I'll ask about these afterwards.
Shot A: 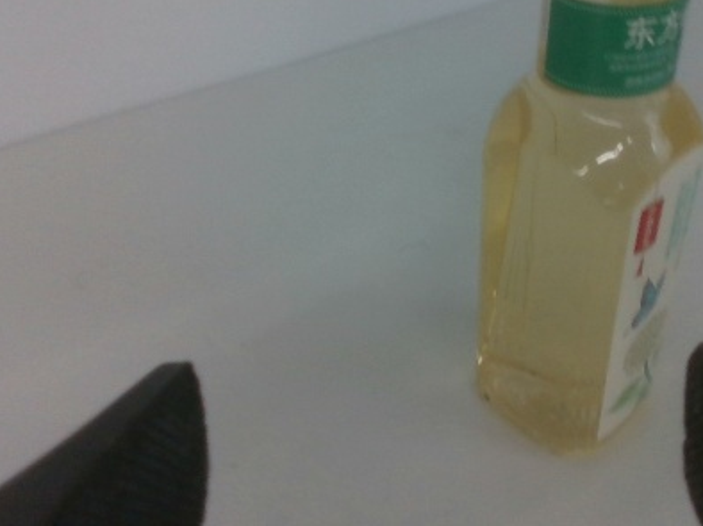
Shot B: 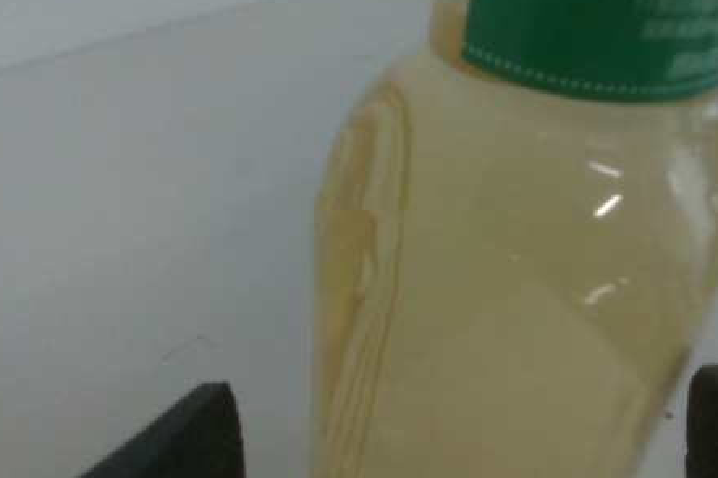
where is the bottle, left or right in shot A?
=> right
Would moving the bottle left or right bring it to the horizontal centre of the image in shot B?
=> left
